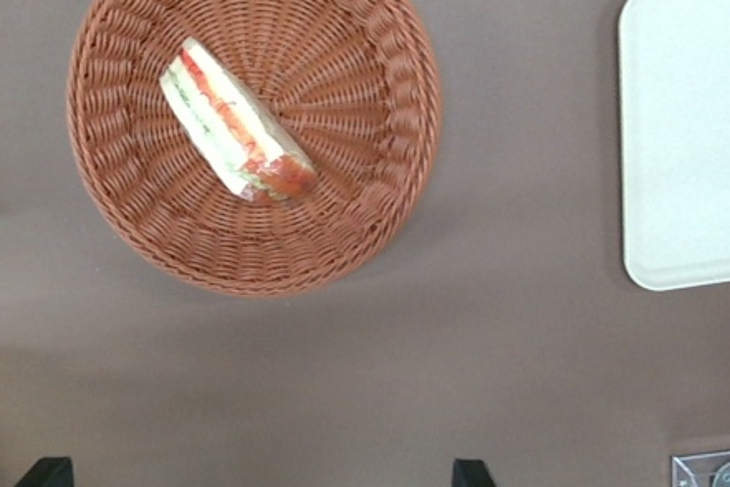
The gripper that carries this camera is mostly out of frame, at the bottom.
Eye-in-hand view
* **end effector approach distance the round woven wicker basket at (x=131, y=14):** 38 cm
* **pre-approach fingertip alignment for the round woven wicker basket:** Left by 13 cm; up by 19 cm
